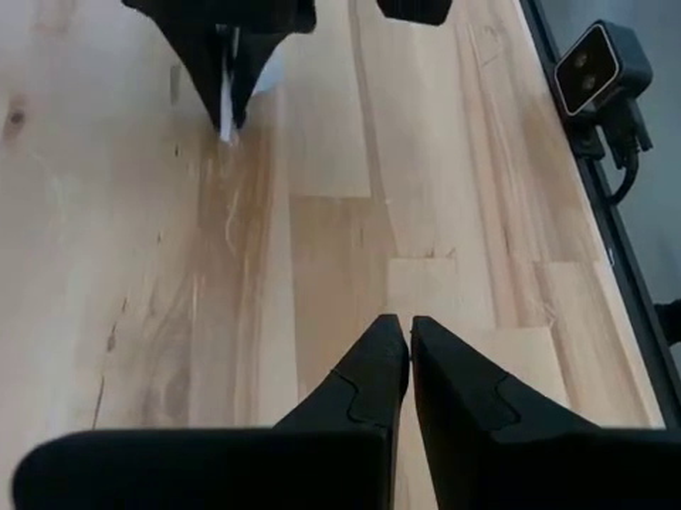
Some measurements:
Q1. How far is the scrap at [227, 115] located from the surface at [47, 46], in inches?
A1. 4.1 inches

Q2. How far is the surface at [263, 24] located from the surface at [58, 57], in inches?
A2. 6.1 inches

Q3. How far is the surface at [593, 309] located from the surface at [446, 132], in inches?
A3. 5.3 inches

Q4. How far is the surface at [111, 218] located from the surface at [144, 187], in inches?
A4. 0.9 inches

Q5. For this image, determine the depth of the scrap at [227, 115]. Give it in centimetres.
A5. 24.8 centimetres

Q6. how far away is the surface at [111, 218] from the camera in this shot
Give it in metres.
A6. 0.218 metres

